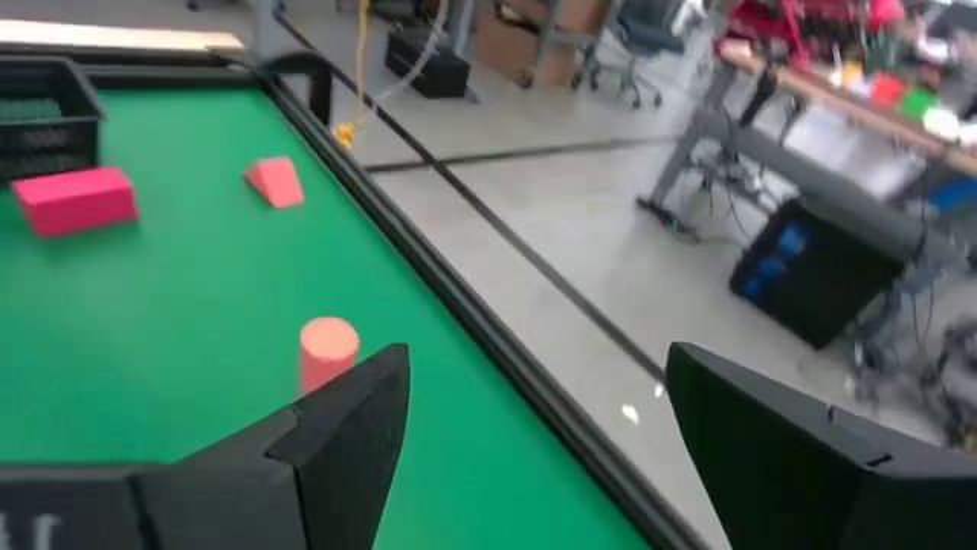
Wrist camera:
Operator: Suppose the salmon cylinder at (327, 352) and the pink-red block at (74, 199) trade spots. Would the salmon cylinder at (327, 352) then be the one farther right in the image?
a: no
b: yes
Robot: a: no
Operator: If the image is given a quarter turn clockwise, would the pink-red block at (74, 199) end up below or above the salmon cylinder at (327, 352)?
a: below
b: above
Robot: b: above
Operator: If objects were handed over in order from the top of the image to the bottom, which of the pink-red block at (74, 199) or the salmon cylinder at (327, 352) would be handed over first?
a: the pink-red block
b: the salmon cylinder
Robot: a: the pink-red block
